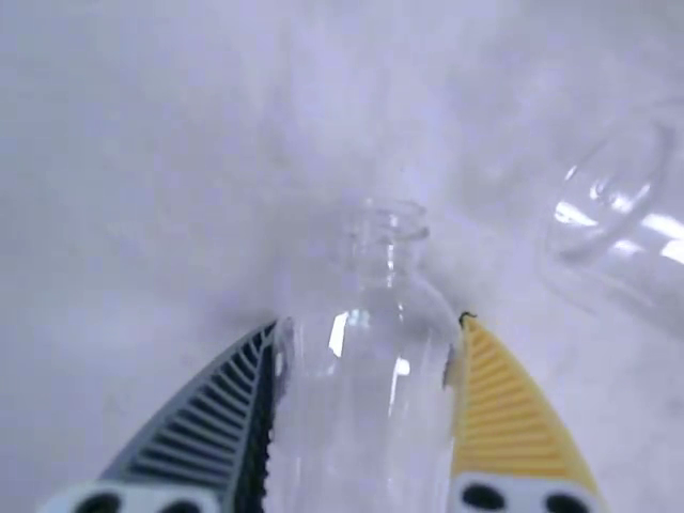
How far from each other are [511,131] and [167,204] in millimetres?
85

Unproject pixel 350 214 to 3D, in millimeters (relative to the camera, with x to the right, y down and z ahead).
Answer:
(2, -11, 121)

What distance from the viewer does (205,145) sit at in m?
0.12

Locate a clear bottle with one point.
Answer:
(363, 375)

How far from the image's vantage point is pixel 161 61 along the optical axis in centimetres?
11.0

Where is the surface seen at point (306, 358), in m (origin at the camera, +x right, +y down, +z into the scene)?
(-0.011, 0.028, 0.135)

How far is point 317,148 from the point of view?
116mm

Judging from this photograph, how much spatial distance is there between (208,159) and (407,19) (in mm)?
56

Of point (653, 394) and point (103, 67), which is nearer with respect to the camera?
point (103, 67)

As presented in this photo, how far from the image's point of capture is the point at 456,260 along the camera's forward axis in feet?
0.40

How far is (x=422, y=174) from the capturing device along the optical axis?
4.61 inches

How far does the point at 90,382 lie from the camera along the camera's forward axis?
13.4cm

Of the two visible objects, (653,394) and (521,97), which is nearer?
(521,97)

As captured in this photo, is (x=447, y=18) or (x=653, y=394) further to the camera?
(x=653, y=394)

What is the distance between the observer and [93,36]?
10.9 cm

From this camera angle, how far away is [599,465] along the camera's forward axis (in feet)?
0.46

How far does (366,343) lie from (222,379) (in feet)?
0.13

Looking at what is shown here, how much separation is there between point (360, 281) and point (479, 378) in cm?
4.0
